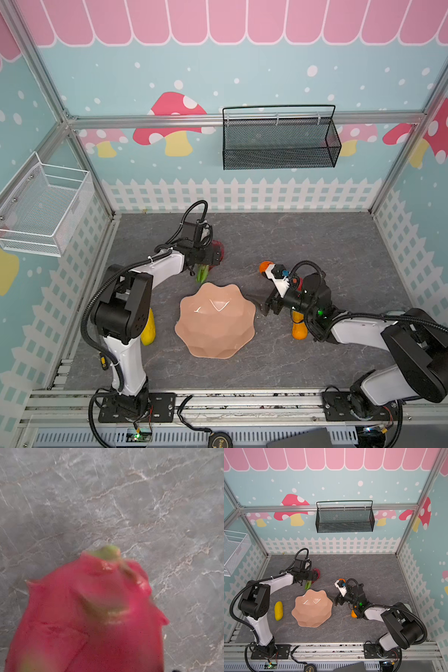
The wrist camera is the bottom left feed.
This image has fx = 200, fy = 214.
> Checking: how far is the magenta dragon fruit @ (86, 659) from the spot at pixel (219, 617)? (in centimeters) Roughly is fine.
17
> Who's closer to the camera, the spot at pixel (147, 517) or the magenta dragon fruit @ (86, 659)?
magenta dragon fruit @ (86, 659)
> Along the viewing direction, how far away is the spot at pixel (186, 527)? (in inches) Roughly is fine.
9
